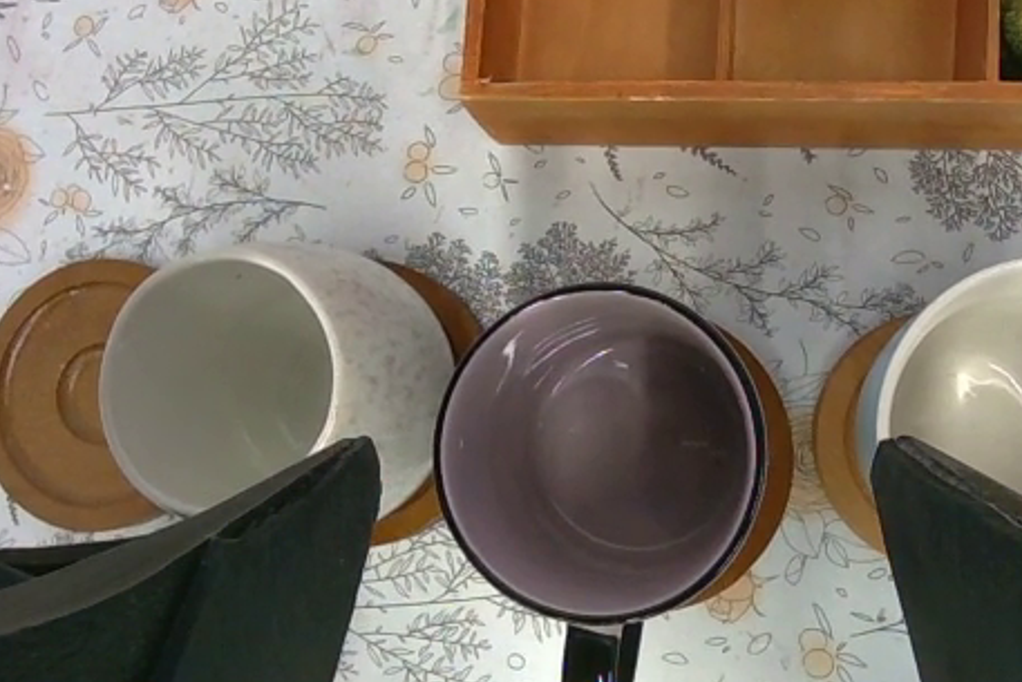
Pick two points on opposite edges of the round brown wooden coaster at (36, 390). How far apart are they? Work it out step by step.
Physical size: about 10.4 cm
Edge pixels: (62, 270), (70, 529)
Size in the image = sqrt((70 - 62)^2 + (529 - 270)^2) = 259 px
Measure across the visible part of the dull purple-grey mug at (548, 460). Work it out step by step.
Physical size: about 8.6 cm
Edge pixels: (447, 392), (719, 576)
Size in the image = sqrt((719 - 447)^2 + (576 - 392)^2) = 328 px
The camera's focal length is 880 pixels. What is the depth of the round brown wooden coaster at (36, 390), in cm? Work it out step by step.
Distance = focal length * physical size / size in the image = 880 * 10.4 / 259 = 35.3 cm
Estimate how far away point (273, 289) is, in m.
0.279
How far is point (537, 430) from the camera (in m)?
0.309
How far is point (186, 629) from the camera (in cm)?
8.6
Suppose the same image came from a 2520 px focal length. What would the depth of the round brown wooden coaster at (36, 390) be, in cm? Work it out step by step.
Distance = focal length * physical size / size in the image = 2520 * 10.4 / 259 = 101.2 cm
